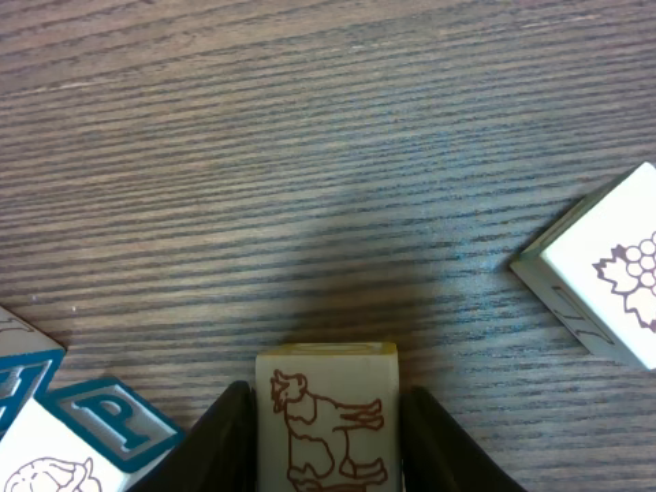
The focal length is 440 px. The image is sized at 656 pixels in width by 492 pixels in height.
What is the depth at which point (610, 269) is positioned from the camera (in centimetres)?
8.5

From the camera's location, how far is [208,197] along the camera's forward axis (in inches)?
5.26

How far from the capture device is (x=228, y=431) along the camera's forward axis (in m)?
0.073

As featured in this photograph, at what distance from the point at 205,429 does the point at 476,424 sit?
0.242 ft

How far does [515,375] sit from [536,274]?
0.101 feet

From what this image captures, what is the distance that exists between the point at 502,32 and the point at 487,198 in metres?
0.050

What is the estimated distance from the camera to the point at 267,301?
0.127 metres

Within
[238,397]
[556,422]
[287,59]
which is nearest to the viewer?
[238,397]

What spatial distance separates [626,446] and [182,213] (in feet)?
0.443

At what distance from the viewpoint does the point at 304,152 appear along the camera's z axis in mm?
131

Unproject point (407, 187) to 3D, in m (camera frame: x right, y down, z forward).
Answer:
(0.023, -0.016, 0.125)

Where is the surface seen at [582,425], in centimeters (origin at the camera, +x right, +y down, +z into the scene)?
(6.5, 4.6, 11.0)

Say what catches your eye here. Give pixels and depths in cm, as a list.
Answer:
- grape-picture cube (645, 267): 8.4 cm
- brown animal drawing (327, 427): 8.3 cm

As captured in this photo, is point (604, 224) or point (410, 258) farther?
point (410, 258)

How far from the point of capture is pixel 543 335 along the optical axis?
0.114 m

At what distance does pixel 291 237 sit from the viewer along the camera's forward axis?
128 millimetres

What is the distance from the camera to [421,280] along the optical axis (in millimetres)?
121

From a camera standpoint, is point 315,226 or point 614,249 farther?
point 315,226
